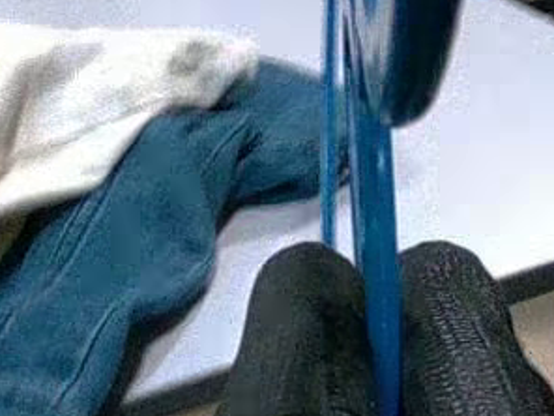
nearer to lens (the spot at pixel <212, 356> / the spot at pixel <476, 283>):
the spot at pixel <476, 283>
the spot at pixel <171, 349>/the spot at pixel <352, 295> farther from lens:
the spot at pixel <171, 349>
distance from camera to the spot at pixel <6, 212>:
31 cm
